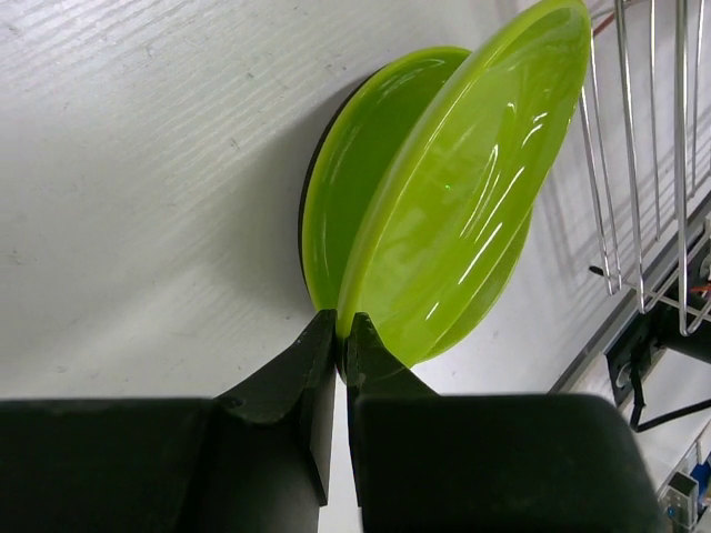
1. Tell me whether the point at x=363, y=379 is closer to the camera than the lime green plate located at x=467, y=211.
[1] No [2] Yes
[2]
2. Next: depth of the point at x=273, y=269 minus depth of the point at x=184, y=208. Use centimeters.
2.9cm
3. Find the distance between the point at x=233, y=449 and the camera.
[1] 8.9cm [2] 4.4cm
[2]
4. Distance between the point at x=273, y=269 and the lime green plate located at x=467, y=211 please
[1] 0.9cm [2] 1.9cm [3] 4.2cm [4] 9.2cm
[4]
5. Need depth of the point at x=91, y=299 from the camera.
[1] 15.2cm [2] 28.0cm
[1]
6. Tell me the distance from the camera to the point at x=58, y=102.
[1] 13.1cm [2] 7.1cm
[1]
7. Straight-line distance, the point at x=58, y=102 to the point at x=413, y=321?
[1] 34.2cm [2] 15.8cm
[2]
